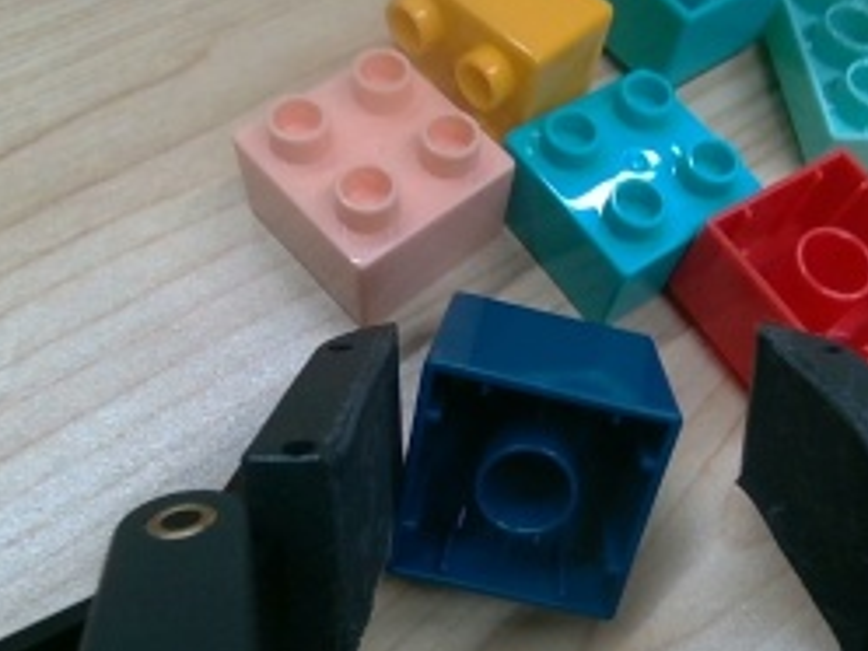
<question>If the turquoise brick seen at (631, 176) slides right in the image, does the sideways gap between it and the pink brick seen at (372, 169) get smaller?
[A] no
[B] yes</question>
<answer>[A]</answer>
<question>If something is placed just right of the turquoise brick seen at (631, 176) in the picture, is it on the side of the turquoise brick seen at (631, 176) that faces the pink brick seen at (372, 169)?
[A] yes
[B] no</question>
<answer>[B]</answer>
